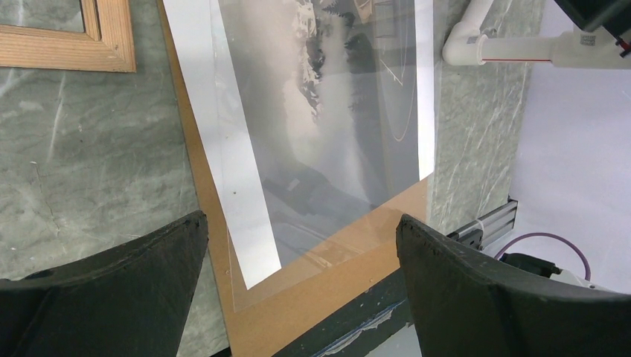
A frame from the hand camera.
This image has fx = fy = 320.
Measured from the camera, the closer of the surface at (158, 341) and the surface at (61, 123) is the surface at (158, 341).
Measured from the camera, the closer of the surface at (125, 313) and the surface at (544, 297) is the surface at (544, 297).
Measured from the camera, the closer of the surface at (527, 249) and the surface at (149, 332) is the surface at (149, 332).
